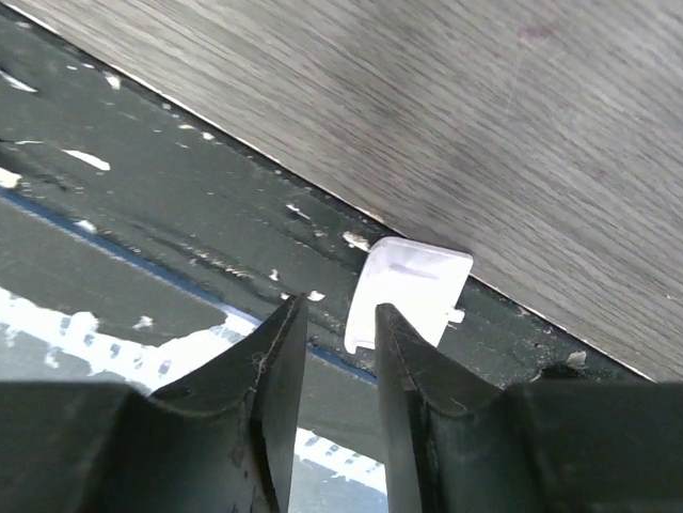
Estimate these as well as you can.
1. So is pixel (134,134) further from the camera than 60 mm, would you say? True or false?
True
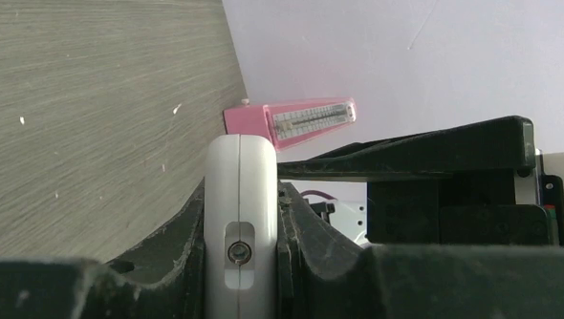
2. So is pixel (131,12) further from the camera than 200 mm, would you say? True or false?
True
